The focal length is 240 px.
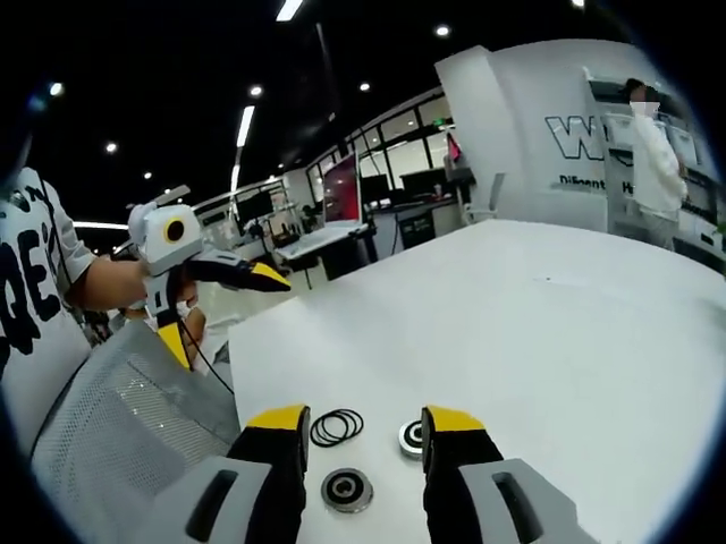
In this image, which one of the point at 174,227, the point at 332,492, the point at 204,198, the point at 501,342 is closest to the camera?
the point at 332,492

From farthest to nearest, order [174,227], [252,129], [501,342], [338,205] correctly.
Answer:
[252,129]
[338,205]
[501,342]
[174,227]

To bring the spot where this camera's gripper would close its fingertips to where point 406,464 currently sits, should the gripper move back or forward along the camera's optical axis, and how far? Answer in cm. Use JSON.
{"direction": "forward", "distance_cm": 4.7}

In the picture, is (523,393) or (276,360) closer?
(523,393)

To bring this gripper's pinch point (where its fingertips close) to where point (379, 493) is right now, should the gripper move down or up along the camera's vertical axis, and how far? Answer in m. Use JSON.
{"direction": "down", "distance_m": 0.113}

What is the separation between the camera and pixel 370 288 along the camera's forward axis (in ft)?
1.871

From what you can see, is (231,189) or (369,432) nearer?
(369,432)

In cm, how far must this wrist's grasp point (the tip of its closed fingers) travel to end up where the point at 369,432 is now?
12.5

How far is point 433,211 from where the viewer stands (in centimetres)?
232.3

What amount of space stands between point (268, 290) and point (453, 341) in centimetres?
25.5

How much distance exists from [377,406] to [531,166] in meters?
2.469

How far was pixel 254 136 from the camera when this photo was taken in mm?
3162

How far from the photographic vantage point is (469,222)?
2.289m

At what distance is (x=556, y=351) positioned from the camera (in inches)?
9.20

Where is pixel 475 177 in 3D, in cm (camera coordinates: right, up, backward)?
(117.5, 120.4, -217.8)

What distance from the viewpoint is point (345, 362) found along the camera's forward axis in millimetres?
335

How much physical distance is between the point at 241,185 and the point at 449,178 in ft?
14.622

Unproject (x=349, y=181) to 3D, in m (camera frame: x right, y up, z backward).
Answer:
(-0.053, 0.348, -0.720)

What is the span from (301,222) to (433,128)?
300.5 centimetres

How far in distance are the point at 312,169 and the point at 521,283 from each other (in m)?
5.465

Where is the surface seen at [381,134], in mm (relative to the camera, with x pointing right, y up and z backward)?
(292, 2962, -3876)

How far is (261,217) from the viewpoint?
363.3cm

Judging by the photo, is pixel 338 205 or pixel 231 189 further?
pixel 231 189

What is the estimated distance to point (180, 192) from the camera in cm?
334.7

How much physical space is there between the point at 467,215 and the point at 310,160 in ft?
13.400

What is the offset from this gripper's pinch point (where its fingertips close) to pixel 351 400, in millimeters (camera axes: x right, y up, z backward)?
(-22, -71, -138)

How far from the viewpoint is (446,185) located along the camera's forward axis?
244.7 centimetres
